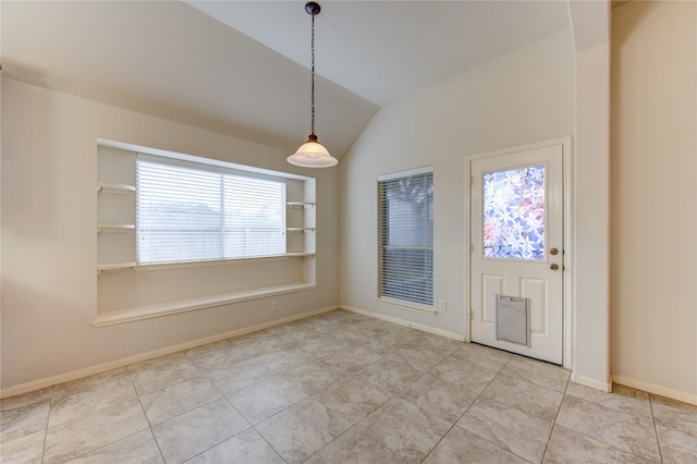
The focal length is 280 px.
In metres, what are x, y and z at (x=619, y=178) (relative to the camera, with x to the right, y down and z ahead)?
(2.40, -0.48, 2.47)

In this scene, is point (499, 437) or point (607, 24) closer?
point (499, 437)

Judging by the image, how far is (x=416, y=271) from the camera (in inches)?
159

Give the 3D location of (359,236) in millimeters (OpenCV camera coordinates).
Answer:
(193, 83, 4719)

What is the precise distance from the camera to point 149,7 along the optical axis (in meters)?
2.30

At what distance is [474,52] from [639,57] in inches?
54.6

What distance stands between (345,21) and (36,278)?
363cm

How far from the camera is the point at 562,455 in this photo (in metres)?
1.68

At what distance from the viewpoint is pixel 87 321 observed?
8.89 ft

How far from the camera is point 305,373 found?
8.89 ft

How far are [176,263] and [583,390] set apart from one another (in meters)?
4.37

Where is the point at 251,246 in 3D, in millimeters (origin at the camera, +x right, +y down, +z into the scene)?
(-1508, 228, 4316)

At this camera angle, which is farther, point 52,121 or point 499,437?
point 52,121

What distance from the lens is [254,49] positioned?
2.91m

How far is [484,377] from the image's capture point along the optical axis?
8.54ft

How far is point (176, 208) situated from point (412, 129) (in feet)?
10.9

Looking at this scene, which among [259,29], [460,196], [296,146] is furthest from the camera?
[296,146]

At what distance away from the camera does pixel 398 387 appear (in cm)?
245

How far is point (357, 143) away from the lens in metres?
4.68

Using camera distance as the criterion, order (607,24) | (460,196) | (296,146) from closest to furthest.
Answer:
(607,24) → (460,196) → (296,146)

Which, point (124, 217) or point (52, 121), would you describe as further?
point (124, 217)

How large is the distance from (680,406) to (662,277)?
0.98 metres

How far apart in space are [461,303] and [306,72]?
3.40m
